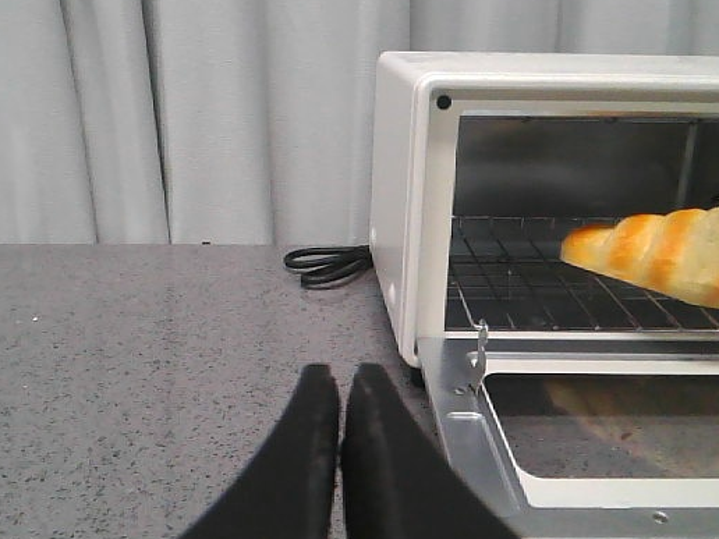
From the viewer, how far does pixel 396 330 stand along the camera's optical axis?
441 mm

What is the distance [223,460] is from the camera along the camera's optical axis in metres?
0.384

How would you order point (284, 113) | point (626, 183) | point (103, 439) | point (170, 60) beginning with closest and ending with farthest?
point (103, 439) → point (626, 183) → point (170, 60) → point (284, 113)

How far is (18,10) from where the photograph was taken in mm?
607

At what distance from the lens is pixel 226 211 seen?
69.0cm

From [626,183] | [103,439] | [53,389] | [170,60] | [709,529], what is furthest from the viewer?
[170,60]

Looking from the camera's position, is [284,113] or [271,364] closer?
[271,364]

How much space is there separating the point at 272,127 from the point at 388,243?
0.263 meters

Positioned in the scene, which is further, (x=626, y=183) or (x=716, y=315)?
(x=626, y=183)

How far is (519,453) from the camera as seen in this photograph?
39.6 centimetres

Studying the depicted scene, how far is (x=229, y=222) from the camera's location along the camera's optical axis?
69.5 centimetres

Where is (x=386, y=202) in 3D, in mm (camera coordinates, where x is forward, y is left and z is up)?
(491, -20, 48)

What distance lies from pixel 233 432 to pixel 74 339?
0.174 metres

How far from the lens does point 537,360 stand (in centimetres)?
41.3

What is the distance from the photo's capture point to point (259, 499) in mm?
75

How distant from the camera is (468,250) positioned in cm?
55.3

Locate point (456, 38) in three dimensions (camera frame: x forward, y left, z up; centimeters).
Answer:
(67.3, -9.7, 23.0)

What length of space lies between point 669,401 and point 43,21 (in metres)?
0.595

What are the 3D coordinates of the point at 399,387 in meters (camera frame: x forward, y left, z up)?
(0.455, -0.026, -0.077)

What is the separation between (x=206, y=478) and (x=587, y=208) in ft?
1.241

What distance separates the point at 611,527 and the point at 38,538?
0.255 metres

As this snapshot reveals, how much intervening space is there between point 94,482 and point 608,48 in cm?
58.8

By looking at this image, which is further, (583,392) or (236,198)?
(236,198)
